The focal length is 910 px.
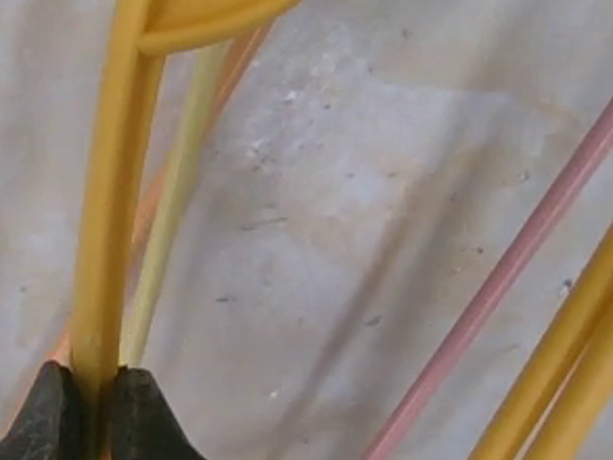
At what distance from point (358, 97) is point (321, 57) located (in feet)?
0.04

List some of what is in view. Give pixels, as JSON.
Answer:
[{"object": "yellow hanger", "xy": [132, 168]}]

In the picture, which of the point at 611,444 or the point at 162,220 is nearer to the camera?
the point at 162,220

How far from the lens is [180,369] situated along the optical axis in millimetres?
204

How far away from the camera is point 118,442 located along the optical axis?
10.7cm

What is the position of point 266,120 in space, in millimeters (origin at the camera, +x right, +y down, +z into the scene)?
(-9, -22, 187)

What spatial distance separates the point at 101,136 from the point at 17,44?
0.229ft

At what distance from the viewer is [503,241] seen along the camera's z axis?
20.6 centimetres

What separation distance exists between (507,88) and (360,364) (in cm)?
6.8

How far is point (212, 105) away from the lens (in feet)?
0.60

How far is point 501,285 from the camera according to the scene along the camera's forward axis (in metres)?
0.21

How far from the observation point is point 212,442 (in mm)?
213

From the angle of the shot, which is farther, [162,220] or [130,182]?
[162,220]

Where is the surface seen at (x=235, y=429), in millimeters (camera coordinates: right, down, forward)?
(-17, 47, 213)

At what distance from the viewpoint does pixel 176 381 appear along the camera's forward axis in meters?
0.20

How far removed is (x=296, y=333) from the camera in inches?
8.11

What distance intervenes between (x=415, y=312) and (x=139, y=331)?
62 millimetres
